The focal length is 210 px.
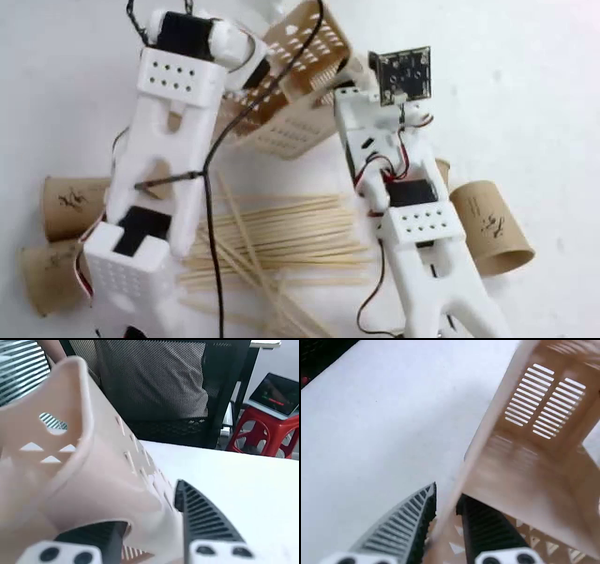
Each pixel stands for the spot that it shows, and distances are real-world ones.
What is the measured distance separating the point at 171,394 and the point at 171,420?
9.2 cm

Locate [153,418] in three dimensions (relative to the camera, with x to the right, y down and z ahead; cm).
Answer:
(-0.1, -10.2, 64.1)

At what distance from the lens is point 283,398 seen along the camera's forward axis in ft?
3.654

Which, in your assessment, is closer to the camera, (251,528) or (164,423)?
(251,528)

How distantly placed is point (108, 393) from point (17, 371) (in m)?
0.526

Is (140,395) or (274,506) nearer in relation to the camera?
(274,506)

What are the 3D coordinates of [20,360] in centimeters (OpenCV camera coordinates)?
(-55.1, -38.1, 86.5)

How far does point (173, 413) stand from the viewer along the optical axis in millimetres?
617

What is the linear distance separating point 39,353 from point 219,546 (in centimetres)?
112.0

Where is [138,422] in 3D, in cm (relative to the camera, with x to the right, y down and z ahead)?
(-4.8, -9.4, 65.9)

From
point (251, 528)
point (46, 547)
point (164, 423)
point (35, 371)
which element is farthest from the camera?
point (35, 371)

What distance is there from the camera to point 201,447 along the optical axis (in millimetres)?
706

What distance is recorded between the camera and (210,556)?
0.074 metres

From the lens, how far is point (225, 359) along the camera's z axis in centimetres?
48.7

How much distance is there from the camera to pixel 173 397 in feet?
1.883

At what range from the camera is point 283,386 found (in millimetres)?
1106

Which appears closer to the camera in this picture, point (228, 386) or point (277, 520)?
point (277, 520)

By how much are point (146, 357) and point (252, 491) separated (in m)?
0.376

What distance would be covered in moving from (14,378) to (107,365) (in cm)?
55.6

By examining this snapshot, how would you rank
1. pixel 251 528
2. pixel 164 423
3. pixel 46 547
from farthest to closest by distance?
pixel 164 423 > pixel 251 528 > pixel 46 547

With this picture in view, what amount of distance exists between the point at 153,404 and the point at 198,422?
150mm

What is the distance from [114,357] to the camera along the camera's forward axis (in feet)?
1.700

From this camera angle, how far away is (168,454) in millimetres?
415
